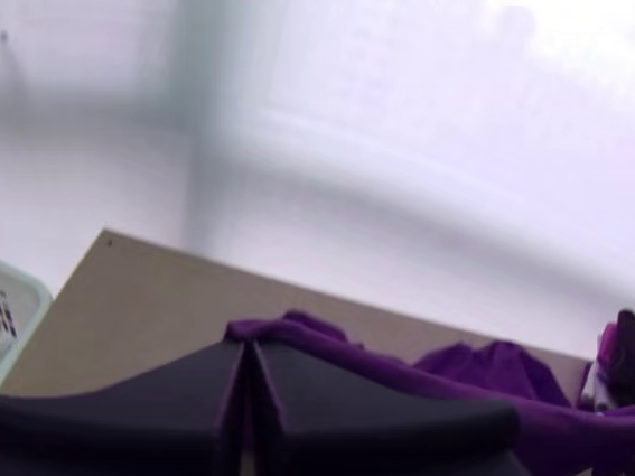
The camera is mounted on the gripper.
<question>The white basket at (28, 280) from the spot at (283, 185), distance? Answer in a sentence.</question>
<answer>The spot at (283, 185) lies at a distance from the white basket at (28, 280) of about 38.1 cm.</answer>
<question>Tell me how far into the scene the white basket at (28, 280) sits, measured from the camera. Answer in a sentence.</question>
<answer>In camera coordinates, the white basket at (28, 280) has a depth of 40.7 cm.</answer>
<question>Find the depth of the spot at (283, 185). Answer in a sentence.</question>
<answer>In this image, the depth of the spot at (283, 185) is roughly 53.6 cm.</answer>
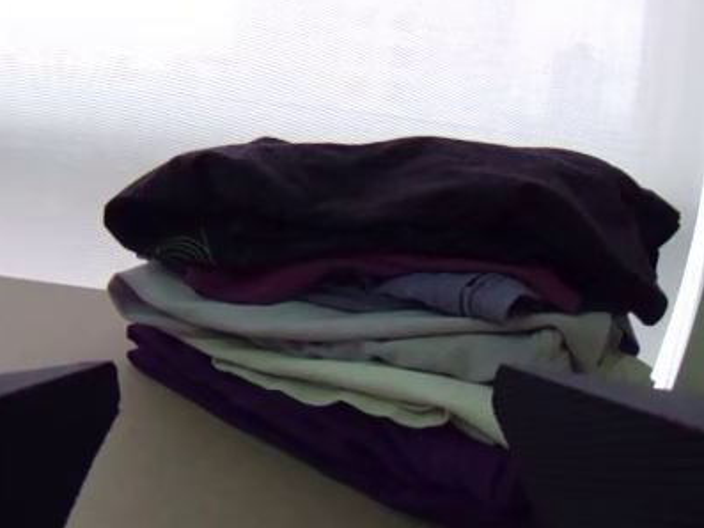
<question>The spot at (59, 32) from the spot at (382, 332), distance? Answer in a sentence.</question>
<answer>The spot at (382, 332) lies at a distance from the spot at (59, 32) of about 49.0 cm.</answer>
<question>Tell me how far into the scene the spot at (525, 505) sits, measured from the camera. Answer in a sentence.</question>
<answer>In camera coordinates, the spot at (525, 505) has a depth of 25.0 cm.</answer>
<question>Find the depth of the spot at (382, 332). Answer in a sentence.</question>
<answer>In this image, the depth of the spot at (382, 332) is roughly 29.7 cm.</answer>
